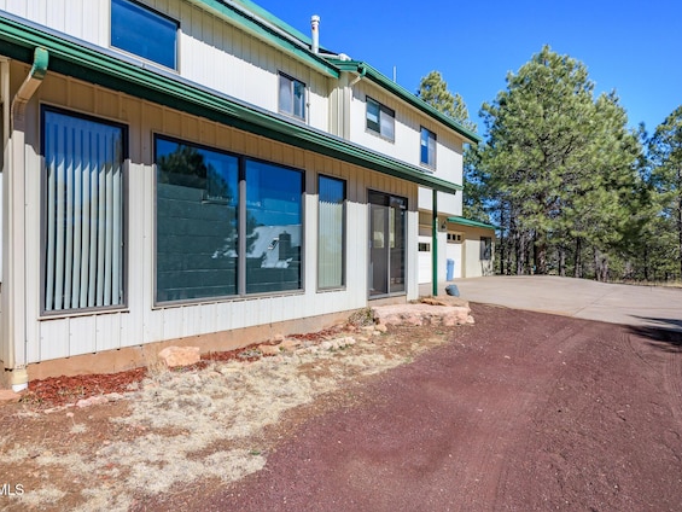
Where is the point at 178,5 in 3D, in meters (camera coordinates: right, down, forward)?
(-3.02, -4.64, 7.67)

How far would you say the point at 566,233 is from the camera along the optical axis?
76.8 feet

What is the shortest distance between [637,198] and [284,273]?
2484 cm

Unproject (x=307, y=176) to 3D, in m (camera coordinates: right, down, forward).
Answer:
(-0.57, -1.33, 7.05)

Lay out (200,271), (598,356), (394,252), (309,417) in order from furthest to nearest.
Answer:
(394,252)
(598,356)
(200,271)
(309,417)

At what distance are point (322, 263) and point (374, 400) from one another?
352 centimetres

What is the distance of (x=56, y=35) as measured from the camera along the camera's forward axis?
3548 mm

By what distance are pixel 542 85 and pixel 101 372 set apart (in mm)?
24540

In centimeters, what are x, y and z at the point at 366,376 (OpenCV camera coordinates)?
(30, 145, 509)

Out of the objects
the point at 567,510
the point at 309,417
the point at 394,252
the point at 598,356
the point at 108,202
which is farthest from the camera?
the point at 394,252

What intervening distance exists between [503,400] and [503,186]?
64.4 feet

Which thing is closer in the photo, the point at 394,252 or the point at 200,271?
the point at 200,271

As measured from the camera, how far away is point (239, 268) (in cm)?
591

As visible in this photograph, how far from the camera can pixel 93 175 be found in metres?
4.38

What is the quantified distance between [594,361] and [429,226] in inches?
441

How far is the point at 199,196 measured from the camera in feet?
17.6

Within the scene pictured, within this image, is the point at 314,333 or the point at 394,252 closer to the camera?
the point at 314,333

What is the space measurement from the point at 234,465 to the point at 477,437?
6.58 feet

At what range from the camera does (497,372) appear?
5.61 meters

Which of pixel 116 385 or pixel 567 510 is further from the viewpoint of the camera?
pixel 116 385

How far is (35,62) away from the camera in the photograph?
334 centimetres

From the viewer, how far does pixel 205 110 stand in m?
4.95

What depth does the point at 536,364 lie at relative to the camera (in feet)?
20.1
